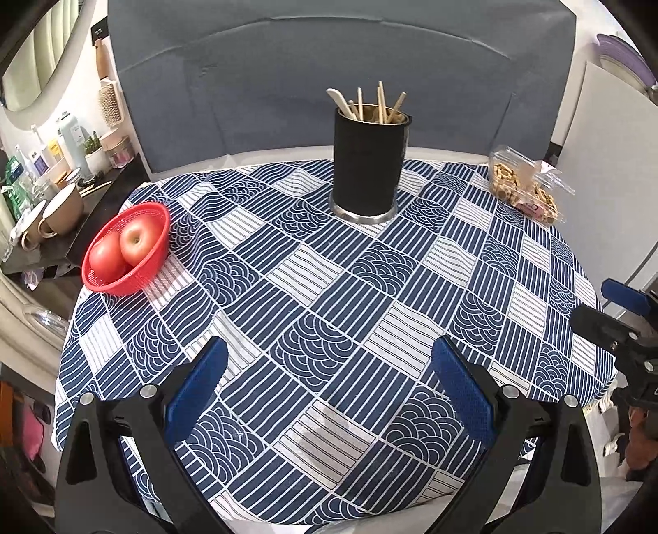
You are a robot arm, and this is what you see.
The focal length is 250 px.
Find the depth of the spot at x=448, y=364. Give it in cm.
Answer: about 9 cm
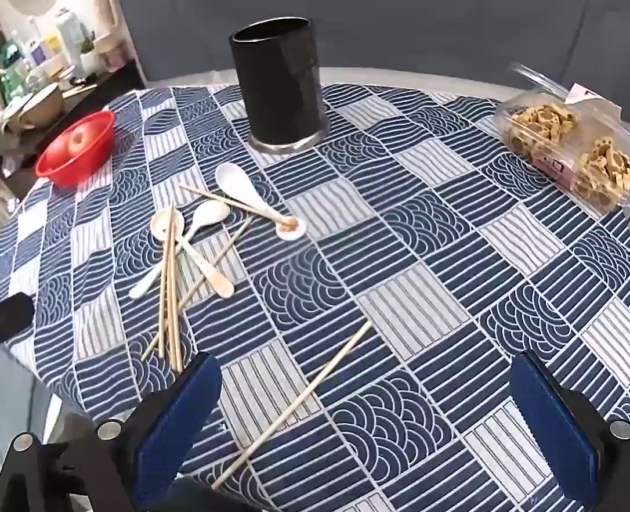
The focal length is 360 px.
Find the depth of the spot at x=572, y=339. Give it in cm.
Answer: about 25 cm
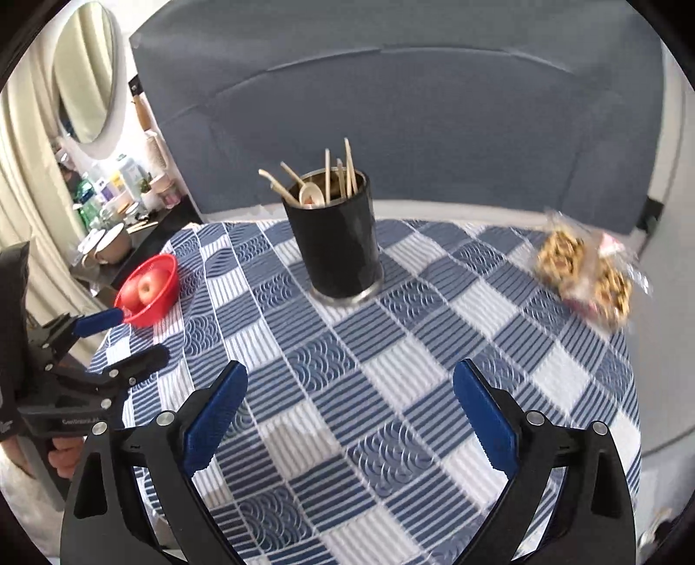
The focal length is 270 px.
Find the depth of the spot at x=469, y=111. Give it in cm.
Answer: about 34 cm
